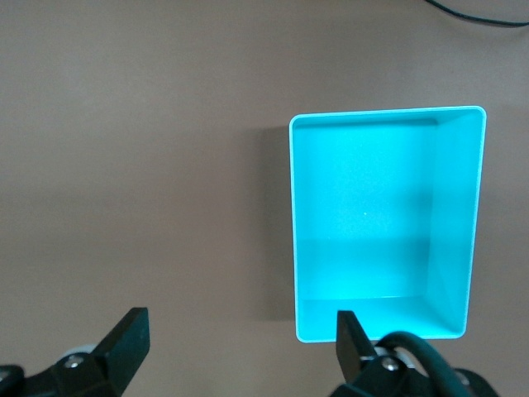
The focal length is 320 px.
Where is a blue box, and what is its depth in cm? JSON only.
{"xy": [386, 179], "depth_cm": 50.5}
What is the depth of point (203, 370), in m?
0.590
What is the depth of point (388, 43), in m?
0.465
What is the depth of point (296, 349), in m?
0.575
